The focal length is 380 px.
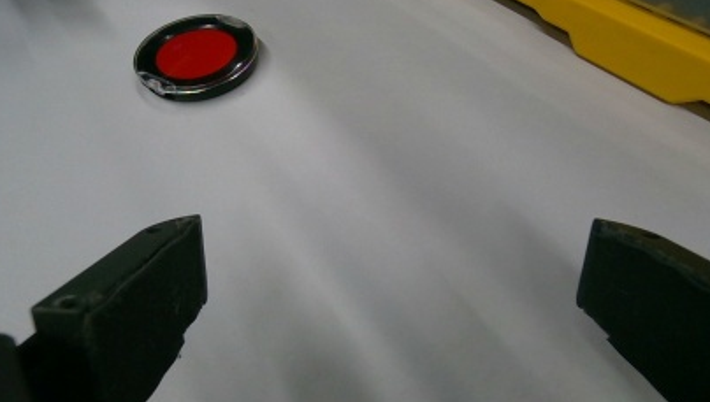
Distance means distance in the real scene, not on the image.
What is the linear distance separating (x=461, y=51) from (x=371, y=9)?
62mm

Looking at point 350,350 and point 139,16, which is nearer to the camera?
point 350,350

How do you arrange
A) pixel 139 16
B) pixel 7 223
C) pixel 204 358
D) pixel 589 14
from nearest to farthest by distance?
pixel 204 358 < pixel 7 223 < pixel 589 14 < pixel 139 16

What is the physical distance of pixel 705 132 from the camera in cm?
16.4

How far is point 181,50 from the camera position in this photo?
7.59 inches

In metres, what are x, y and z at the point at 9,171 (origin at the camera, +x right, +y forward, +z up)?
(-0.151, 0.164, 0.013)

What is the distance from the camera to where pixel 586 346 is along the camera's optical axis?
0.387ft

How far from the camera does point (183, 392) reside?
0.11 metres

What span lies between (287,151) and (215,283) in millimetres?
62

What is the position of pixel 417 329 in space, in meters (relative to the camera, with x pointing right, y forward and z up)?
(0.020, 0.122, -0.041)

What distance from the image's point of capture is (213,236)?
0.469ft

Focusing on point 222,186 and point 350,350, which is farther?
point 222,186

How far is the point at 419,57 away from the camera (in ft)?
0.65

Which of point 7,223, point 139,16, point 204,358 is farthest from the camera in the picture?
point 139,16

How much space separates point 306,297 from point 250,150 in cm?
7.2

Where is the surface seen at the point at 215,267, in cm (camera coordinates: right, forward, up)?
(-5.0, 13.6, -2.4)

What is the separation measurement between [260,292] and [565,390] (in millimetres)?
98

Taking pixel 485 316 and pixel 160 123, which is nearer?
pixel 485 316

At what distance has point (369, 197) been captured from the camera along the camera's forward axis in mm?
151

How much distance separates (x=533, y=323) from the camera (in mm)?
122

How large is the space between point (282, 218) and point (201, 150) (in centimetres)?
5.3

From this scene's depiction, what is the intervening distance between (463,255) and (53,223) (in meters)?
0.16

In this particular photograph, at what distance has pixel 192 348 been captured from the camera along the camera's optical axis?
121mm
